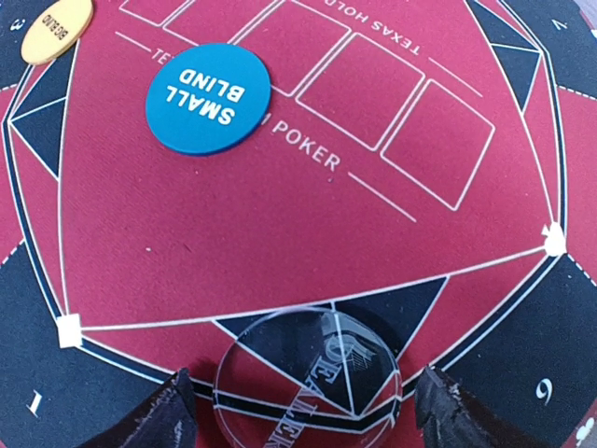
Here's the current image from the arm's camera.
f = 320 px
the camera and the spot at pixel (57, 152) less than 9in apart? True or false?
True
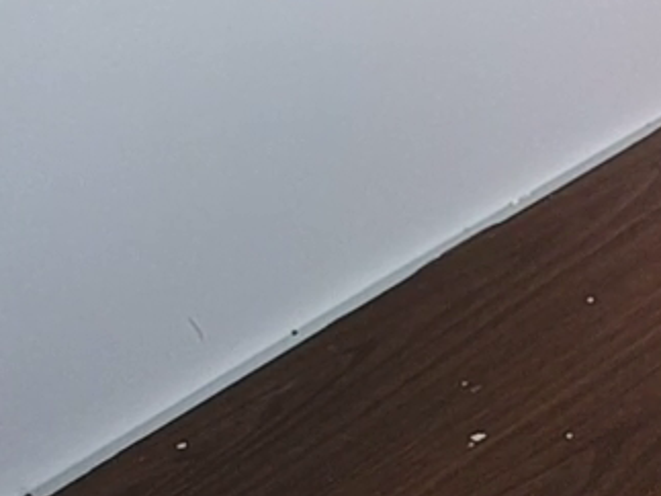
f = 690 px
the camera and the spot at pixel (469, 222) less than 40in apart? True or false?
True
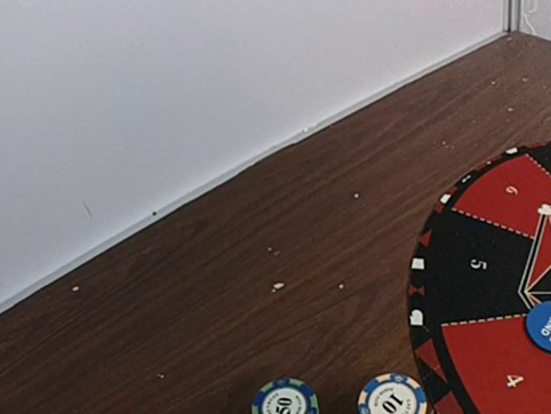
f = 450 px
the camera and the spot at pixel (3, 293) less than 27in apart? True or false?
True
